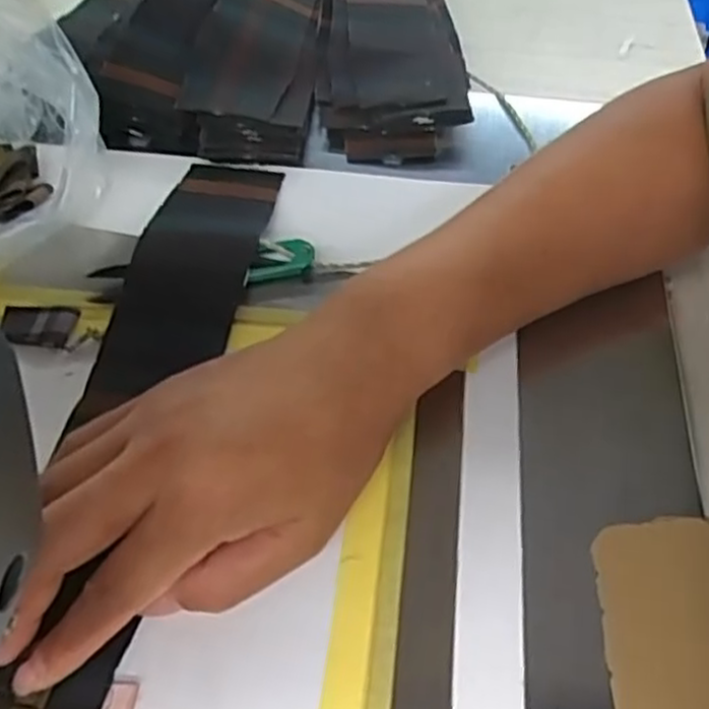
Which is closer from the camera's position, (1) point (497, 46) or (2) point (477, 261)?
(2) point (477, 261)

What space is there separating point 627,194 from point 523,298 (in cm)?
6.9

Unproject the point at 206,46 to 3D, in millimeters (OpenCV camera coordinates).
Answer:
(-92, -193, 448)

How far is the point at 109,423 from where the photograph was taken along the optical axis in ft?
0.933

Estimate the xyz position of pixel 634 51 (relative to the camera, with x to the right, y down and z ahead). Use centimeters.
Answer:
(20.8, -22.6, 50.7)

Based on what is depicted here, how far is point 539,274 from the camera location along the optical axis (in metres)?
0.315

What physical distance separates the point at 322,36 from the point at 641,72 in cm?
23.1

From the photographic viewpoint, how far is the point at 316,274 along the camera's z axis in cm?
37.4

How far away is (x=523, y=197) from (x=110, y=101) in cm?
25.2

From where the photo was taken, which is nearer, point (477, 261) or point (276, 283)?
point (477, 261)

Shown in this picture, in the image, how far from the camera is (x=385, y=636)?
28.0 cm

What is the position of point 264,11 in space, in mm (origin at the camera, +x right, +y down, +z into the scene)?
(-59, -224, 462)

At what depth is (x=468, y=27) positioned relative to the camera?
1.696 ft

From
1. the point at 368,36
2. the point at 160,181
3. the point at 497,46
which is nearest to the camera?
the point at 160,181

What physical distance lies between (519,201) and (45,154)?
0.281m

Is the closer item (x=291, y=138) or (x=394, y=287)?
(x=394, y=287)

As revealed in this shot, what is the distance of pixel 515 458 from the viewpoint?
31.7 cm

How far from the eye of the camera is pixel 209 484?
0.838ft

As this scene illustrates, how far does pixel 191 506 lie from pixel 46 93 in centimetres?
26.7

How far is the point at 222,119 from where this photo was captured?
41.3cm

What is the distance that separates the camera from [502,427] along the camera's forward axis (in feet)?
1.060

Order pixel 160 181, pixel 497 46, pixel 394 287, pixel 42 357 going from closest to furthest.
pixel 394 287, pixel 42 357, pixel 160 181, pixel 497 46

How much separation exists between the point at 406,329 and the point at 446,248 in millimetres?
43
